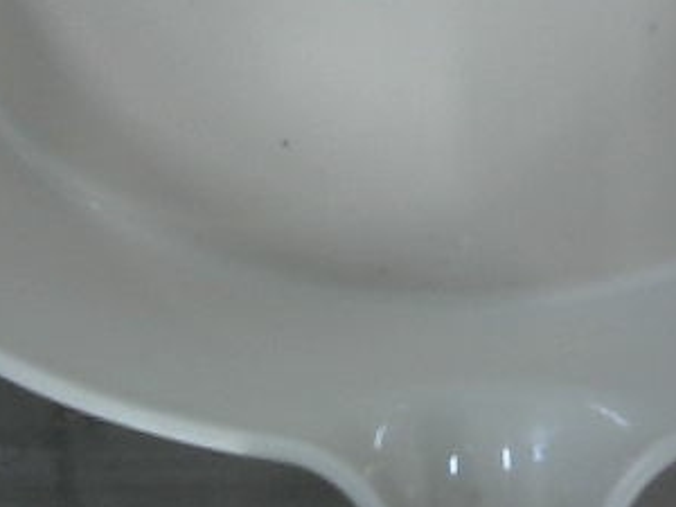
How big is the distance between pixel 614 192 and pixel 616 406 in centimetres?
6.0

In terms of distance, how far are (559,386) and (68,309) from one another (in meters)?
0.079

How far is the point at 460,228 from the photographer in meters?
0.196

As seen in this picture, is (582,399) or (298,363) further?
(298,363)

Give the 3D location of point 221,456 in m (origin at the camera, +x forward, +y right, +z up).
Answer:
(0.303, -0.034, -0.059)

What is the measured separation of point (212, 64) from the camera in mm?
198

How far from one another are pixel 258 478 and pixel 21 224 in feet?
0.444

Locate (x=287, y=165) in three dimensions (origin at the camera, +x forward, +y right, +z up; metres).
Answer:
(0.198, -0.009, 0.016)

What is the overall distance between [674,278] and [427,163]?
0.051 m

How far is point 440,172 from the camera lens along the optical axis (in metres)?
0.196

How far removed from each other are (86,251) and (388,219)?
55 millimetres

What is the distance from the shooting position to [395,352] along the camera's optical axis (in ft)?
0.585

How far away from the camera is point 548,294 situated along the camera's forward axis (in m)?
0.194

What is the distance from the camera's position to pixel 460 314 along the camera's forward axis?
19.5 centimetres

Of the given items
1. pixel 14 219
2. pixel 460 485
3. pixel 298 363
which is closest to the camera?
pixel 460 485

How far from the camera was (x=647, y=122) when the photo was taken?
19.1 cm

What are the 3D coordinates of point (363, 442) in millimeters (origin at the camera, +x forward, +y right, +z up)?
(142, 4, -26)

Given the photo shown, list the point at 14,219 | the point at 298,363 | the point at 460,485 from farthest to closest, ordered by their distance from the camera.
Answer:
the point at 14,219
the point at 298,363
the point at 460,485

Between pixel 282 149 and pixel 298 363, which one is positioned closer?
pixel 298 363

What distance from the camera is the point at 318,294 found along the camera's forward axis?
198 mm

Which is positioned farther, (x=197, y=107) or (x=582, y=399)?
(x=197, y=107)

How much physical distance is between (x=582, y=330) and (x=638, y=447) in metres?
0.045

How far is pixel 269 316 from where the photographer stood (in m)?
0.190
